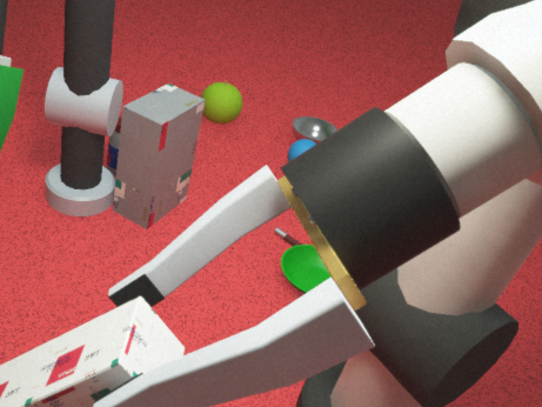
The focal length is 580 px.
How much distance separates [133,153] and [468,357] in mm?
467

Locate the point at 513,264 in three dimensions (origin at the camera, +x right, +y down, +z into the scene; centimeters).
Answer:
(17.7, 4.4, 45.5)

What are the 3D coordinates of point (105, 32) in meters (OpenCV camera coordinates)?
(-0.194, -0.200, 0.662)

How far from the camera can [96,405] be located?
0.241 metres

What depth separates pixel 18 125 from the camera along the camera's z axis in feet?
3.055

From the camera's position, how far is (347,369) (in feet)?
1.893

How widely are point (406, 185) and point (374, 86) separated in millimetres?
1200

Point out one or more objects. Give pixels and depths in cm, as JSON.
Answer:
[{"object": "bowl", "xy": [312, 128], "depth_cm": 112.9}, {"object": "box", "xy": [156, 153], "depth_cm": 72.9}]

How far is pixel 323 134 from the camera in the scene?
1.124m

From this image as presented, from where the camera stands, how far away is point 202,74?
124.7 cm

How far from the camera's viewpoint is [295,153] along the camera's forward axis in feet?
3.232

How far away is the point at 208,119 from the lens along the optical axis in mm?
1070

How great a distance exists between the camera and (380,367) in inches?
20.85
